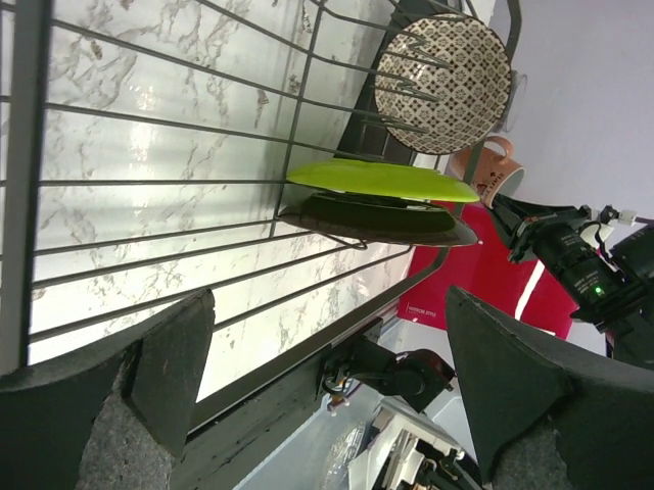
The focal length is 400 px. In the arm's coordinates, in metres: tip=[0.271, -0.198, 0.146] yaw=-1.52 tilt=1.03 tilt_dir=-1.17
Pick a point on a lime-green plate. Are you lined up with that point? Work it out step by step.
Lime-green plate: at (348, 176)
Spot straight below the gripper: (110, 205)
Offset right in the image ≈ 0.118 m
Offset up in the image ≈ -0.009 m (measured in the arm's xy plane; from this camera angle, the point appears above the landing spot)
Image right, in the arm's axes = (cos(yaw), sin(yaw)) = (cos(-1.52), sin(-1.52)) = (0.051, -0.999)
Image up, in the arm's axes = (-sin(yaw), cos(yaw)) = (0.999, 0.051)
Move = offset right × image right + offset up × image up = 0.118 × (0.051, -0.999) + (-0.009) × (0.999, 0.051) = (-0.003, -0.118) m
New position = tip + move = (0.271, -0.198) + (-0.003, -0.118) = (0.268, -0.316) m
Distance to move = √((-0.003)² + (-0.118)²) = 0.118 m
Lined up (within 0.02 m)? 0.118 ≥ 0.02, so no
